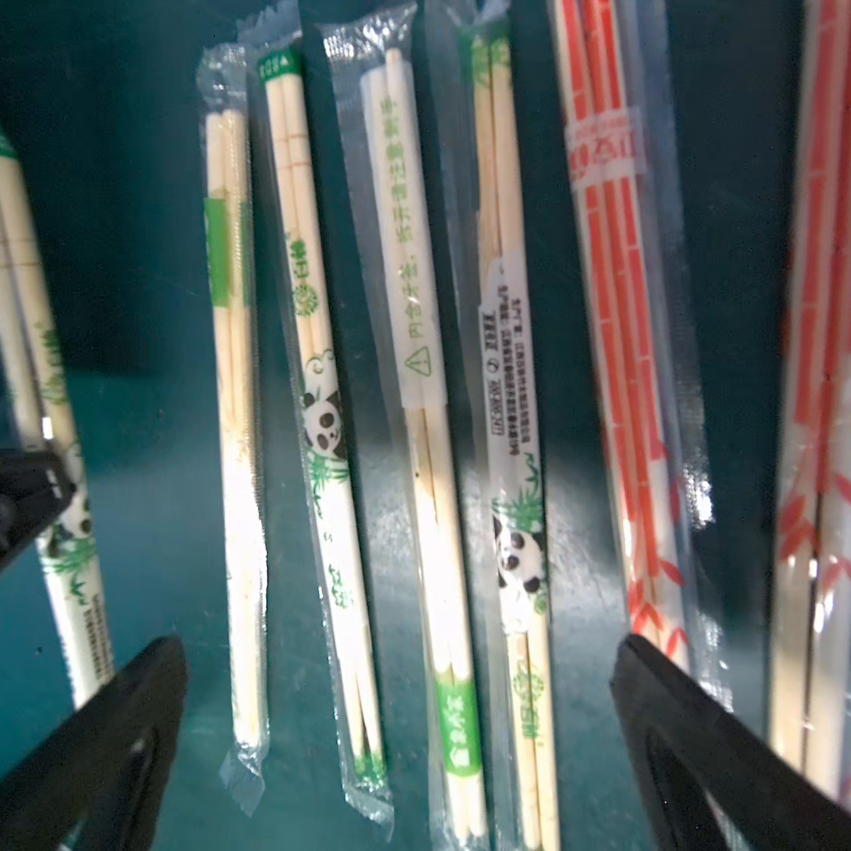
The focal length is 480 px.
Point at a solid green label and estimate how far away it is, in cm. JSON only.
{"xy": [457, 710], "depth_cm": 13.7}
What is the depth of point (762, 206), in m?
0.09
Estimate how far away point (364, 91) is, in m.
0.11
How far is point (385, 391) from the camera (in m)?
0.13
